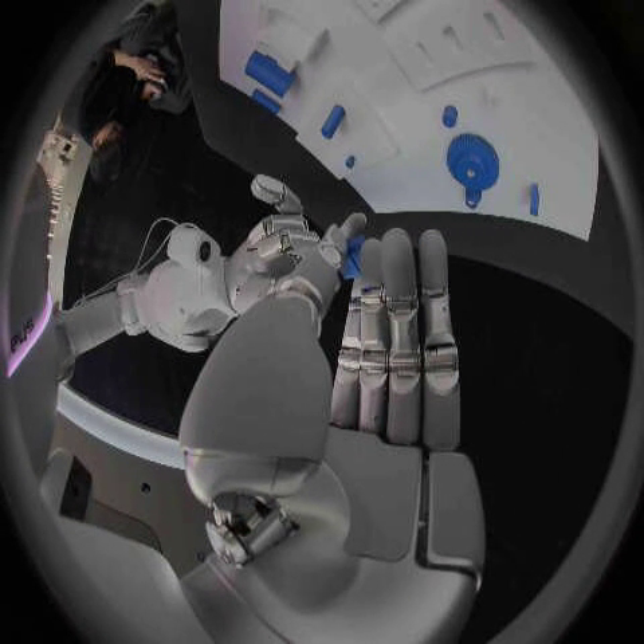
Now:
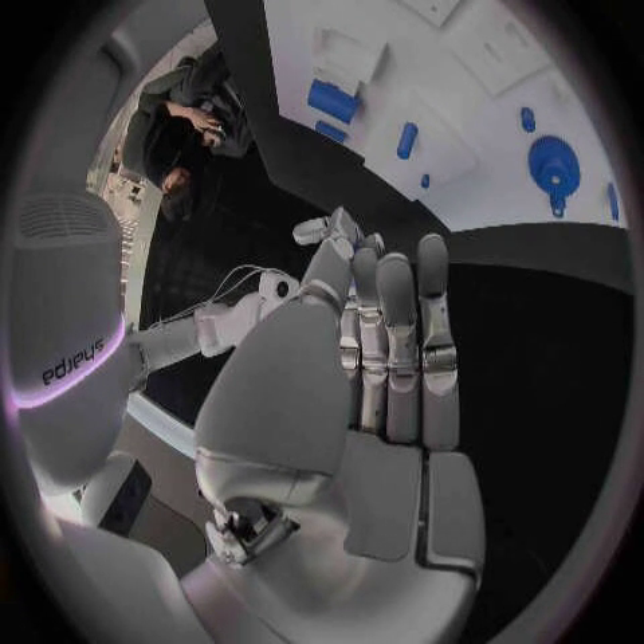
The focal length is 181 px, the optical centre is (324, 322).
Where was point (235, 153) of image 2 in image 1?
[173, 108]
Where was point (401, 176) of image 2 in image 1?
[329, 154]
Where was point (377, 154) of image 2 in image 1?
[308, 130]
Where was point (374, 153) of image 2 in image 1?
[306, 129]
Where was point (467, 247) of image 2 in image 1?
[390, 228]
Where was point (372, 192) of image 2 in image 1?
[302, 166]
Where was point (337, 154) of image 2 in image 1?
[272, 125]
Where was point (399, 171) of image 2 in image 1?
[327, 149]
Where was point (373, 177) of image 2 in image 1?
[304, 152]
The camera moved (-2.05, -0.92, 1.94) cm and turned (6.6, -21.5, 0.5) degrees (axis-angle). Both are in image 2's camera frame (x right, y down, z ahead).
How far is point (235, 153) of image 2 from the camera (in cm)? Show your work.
Match in image 1: (173, 108)
Lens distortion: too large to triangulate
Estimated depth ≈ 93.2 cm
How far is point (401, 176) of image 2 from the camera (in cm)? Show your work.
Match in image 1: (329, 154)
Lens distortion: too large to triangulate
Estimated depth ≈ 24.0 cm
